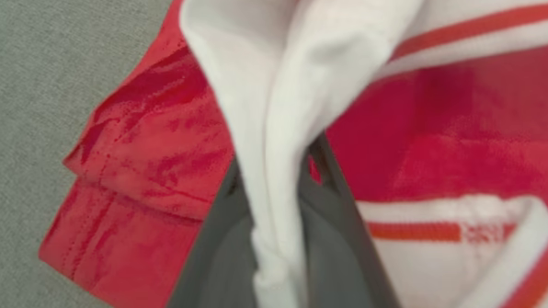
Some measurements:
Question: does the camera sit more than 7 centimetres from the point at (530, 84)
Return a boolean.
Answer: True

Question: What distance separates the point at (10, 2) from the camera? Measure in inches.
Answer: 11.2 inches

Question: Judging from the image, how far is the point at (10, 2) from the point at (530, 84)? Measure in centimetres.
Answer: 30.8 centimetres

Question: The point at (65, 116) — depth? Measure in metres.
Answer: 0.231 metres

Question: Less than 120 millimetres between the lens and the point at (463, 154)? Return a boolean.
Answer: False

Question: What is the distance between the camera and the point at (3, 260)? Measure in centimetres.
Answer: 21.0 centimetres

